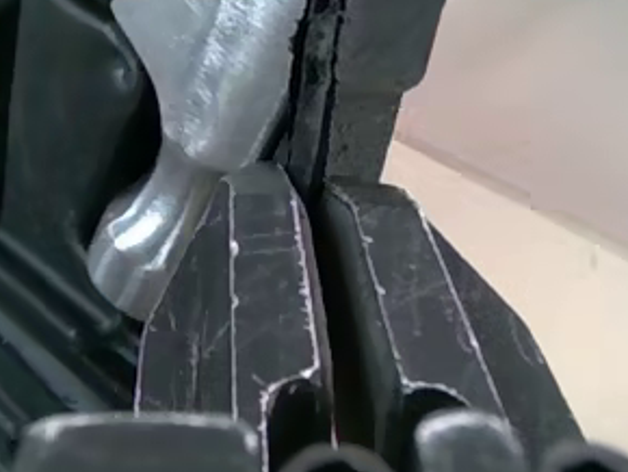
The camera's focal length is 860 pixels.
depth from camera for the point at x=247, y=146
Around 3.5 in.
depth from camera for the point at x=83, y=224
Around 4.5 in.
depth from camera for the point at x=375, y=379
Around 2.5 in.
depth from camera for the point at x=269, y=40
Around 3.3 in.
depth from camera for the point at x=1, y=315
Around 4.9 in.
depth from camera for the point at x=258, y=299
Around 2.6 in.
